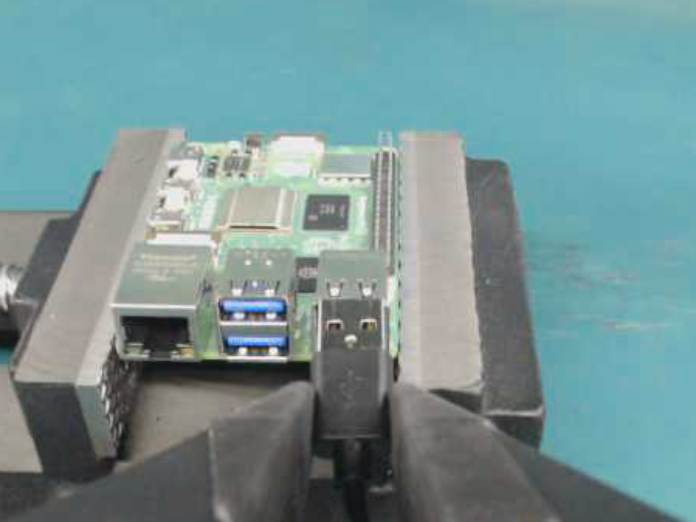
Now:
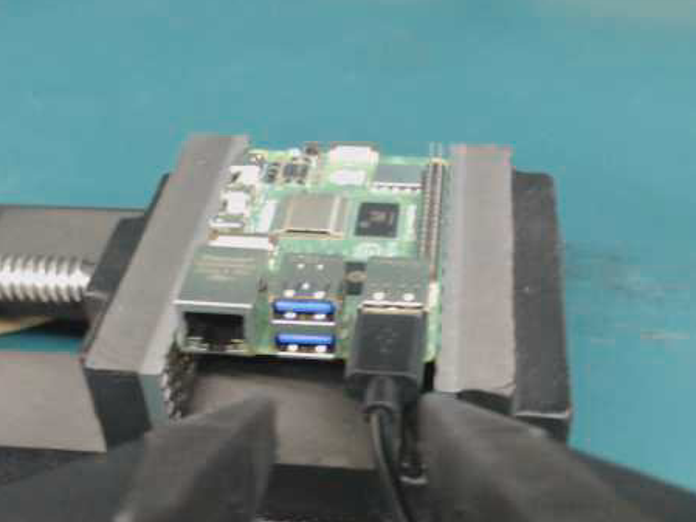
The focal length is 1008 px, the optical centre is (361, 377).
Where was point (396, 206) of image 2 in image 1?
[345, 198]
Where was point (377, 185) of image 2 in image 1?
[324, 176]
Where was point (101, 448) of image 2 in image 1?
[37, 468]
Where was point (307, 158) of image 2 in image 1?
[249, 151]
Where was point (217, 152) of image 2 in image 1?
[152, 147]
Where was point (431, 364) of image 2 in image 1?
[394, 363]
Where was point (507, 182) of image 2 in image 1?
[461, 169]
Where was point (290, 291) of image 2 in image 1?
[237, 290]
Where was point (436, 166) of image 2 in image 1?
[386, 155]
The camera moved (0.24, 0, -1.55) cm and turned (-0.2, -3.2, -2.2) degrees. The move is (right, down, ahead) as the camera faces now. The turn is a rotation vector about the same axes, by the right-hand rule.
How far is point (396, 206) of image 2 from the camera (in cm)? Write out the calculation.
Same point in image 1: (345, 198)
Lens distortion: small
Without the rotation = (345, 198) rotated by (0.2, 3.2, 2.2) degrees = (408, 195)
Shift in x = 408 - 396 = 12 px
Pixels from centre = 408 - 361 = 47 px
Depth = (focal length * move right - pixels from centre * move ahead) / shift = (1008 * 0.24 - 47 * (-1.55)) / 12 = (241.92 - (-72.85)) / 12 = 314.77 / 12 = 26.2 cm
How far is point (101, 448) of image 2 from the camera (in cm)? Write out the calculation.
Same point in image 1: (37, 468)
Lens distortion: small
Without the rotation = (37, 468) rotated by (0.2, 3.2, 2.2) degrees = (95, 452)
Shift in x = 95 - 101 = -6 px, too small to triangulate
Depth by eye: about 22.9 cm
